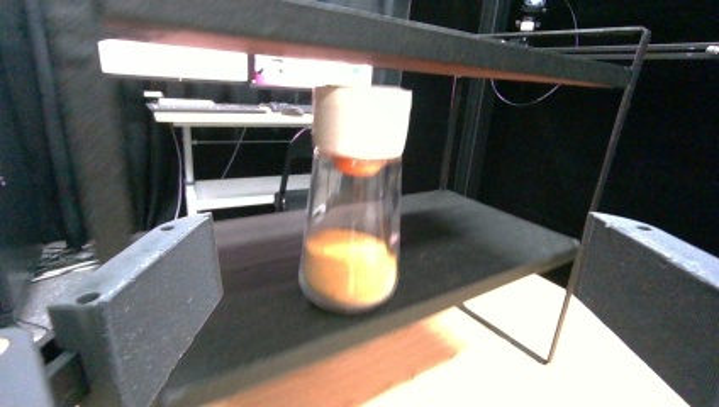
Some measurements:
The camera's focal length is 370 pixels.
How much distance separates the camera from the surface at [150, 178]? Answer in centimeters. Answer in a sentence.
It's 187 cm away.
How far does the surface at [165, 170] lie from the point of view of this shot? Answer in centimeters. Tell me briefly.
Roughly 189 cm from the viewpoint.
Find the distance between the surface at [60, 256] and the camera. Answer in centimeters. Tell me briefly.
167 cm or so.
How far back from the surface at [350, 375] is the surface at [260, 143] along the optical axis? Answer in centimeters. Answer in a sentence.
It's 160 cm deeper.
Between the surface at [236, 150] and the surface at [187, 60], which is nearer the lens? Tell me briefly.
The surface at [187, 60], it seems.
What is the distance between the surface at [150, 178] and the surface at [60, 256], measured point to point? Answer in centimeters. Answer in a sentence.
That's roughly 52 cm.
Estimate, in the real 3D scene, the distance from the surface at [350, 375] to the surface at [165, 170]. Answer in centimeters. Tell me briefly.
Around 182 cm.
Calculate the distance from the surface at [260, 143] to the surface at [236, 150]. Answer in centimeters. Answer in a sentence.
I get 13 cm.
